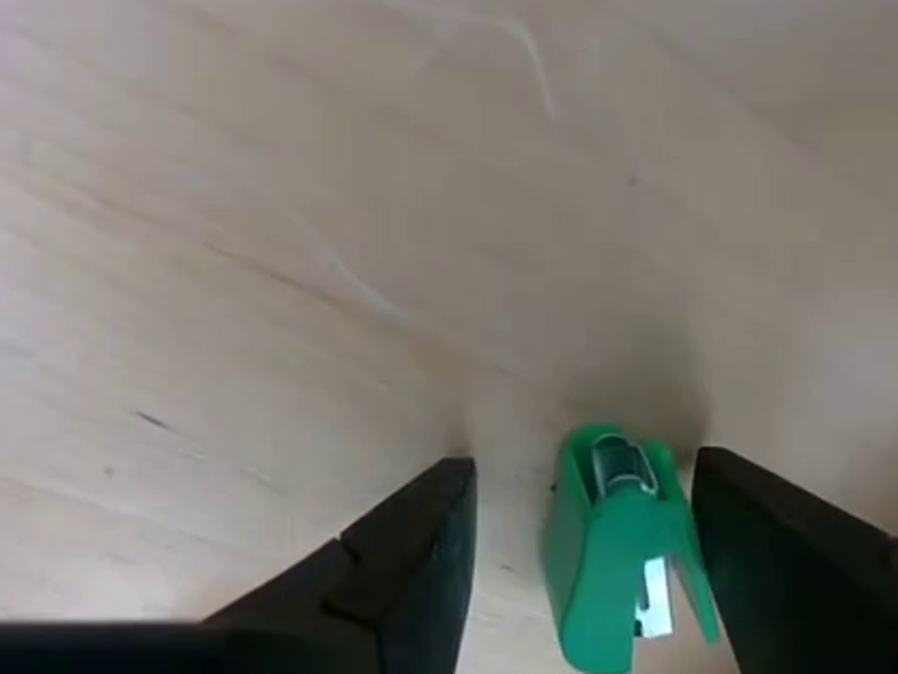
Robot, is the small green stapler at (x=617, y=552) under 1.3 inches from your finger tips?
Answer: Yes
